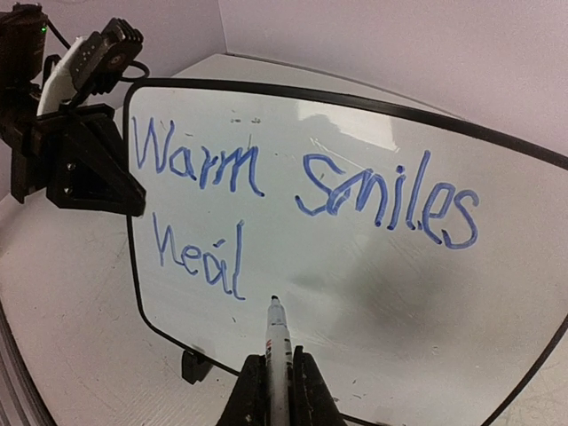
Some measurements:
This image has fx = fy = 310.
<question>At what distance from the camera does the spot at pixel column 297, row 243 appear in mm?</question>
<answer>163</answer>
<question>which one is more distant the spot at pixel column 122, row 184 or the spot at pixel column 376, row 91</question>
<answer>spot at pixel column 376, row 91</answer>
<question>How far away does the spot at pixel column 299, row 168 sit from the point where this was shot in mm?</question>
<answer>148</answer>
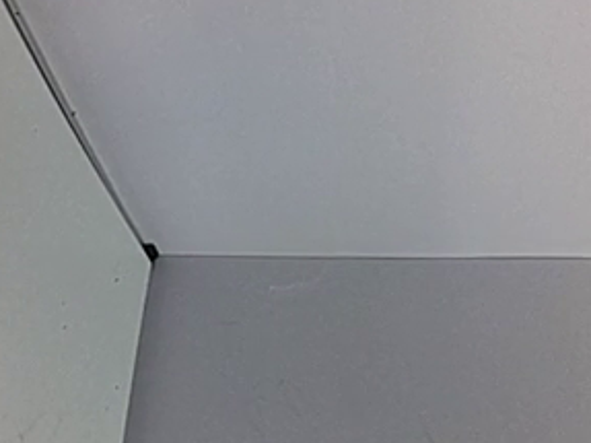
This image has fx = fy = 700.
<question>At what distance from the camera does the spot at pixel column 215, row 439 appear in mm?</question>
<answer>850</answer>
<question>which one is more distant the spot at pixel column 561, row 21 or the spot at pixel column 476, row 373</question>
<answer>spot at pixel column 476, row 373</answer>
<question>How far away does the spot at pixel column 266, row 347 sit from the point where this was shot in mm?</question>
<answer>915</answer>
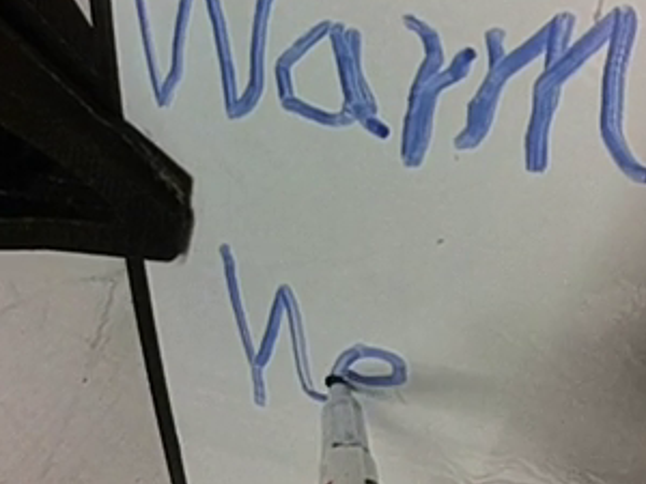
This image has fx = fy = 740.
<question>At what distance from the camera does the spot at pixel column 207, row 24 appear in mm?</question>
<answer>131</answer>
<question>which one is more distant the spot at pixel column 5, row 454 or the spot at pixel column 61, row 138</question>
<answer>spot at pixel column 5, row 454</answer>
<question>How far away does the spot at pixel column 627, row 74 sit from the point where this was shot in mm?</question>
<answer>97</answer>
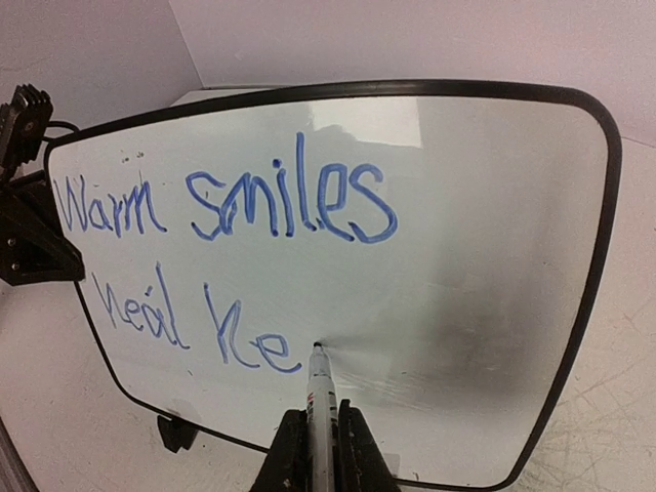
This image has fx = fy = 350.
<question>At what distance from the camera does the spot at pixel column 243, row 447 appear in mm?</question>
<answer>233</answer>
<question>which one is more distant the spot at pixel column 425, row 255 or the spot at pixel column 150, row 164</question>
<answer>spot at pixel column 150, row 164</answer>
<question>How far away does the spot at pixel column 386, row 63 sit from the point where this was shot in mm?</question>
<answer>534</answer>
